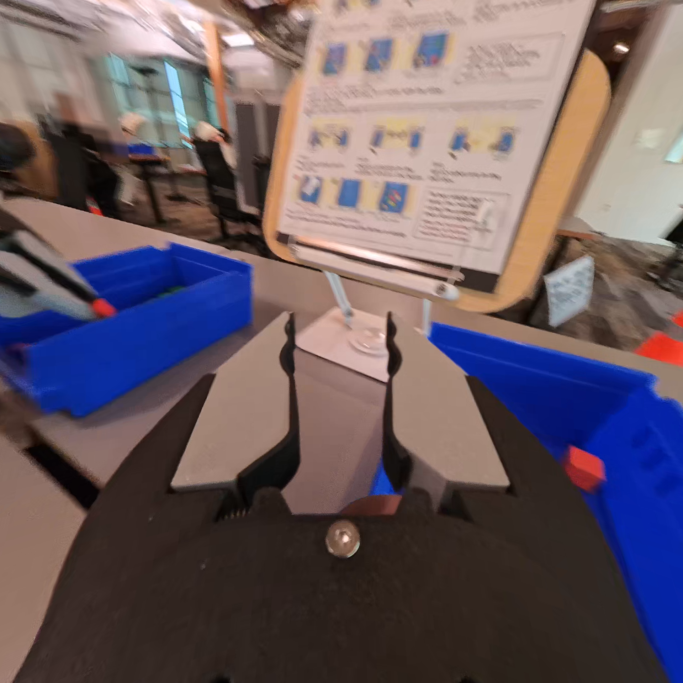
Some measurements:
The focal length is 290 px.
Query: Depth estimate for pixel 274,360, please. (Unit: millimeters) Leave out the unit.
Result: 99
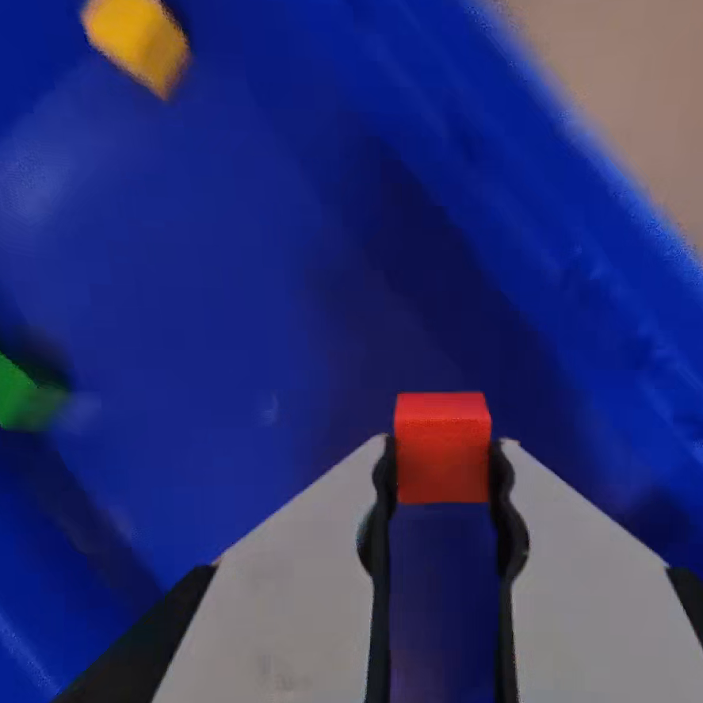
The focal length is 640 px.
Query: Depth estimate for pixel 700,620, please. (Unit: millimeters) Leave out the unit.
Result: 73
